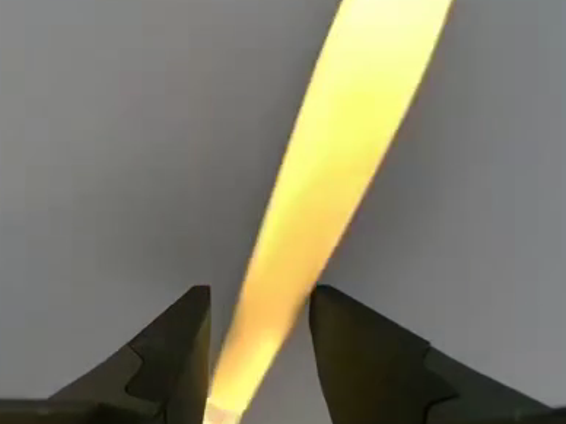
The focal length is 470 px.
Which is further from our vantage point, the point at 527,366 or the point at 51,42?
the point at 527,366

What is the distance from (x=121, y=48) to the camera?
0.105 m

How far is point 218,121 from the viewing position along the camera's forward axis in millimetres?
110

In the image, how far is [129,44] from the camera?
104 millimetres

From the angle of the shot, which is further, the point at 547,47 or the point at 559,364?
the point at 559,364

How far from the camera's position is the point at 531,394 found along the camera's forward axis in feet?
0.431

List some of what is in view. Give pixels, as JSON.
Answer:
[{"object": "pale yellow knife", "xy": [330, 174]}]

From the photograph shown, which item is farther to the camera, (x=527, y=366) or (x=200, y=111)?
(x=527, y=366)

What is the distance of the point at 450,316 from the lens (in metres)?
0.125

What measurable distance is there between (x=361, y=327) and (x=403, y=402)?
18 millimetres

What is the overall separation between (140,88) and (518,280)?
102 millimetres

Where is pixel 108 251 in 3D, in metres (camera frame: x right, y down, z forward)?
(-0.045, 0.010, 0.118)

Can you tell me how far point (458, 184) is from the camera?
0.116m

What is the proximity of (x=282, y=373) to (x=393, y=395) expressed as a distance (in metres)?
0.063

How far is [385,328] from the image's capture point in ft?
0.274

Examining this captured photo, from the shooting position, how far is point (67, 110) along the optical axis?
0.353 ft

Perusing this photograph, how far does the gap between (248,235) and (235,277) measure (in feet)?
0.039

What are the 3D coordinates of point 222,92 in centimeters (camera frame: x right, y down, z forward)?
(-1.4, -2.7, 10.8)
